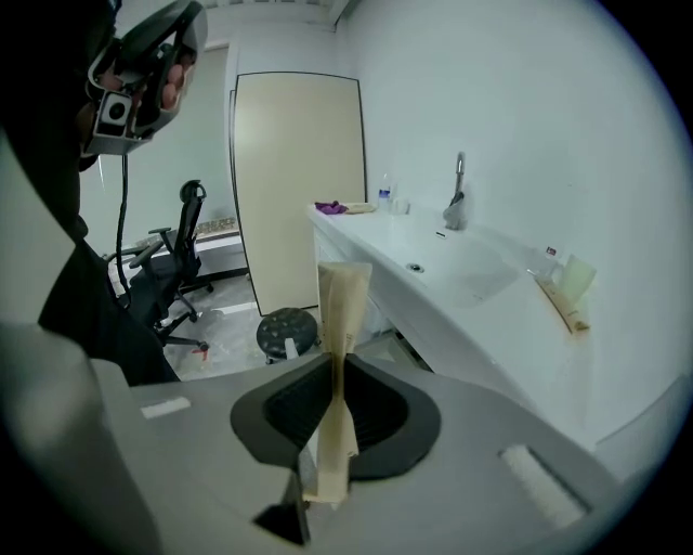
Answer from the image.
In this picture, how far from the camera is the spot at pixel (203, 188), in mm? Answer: 1032 millimeters
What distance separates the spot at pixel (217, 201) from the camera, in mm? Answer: 1520 millimeters
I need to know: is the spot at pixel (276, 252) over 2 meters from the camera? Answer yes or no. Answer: no
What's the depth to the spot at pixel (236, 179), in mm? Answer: 874 millimeters
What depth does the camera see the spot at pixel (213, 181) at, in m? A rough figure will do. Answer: 1.39 meters
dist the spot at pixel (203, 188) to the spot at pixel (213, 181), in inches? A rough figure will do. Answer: 21 inches
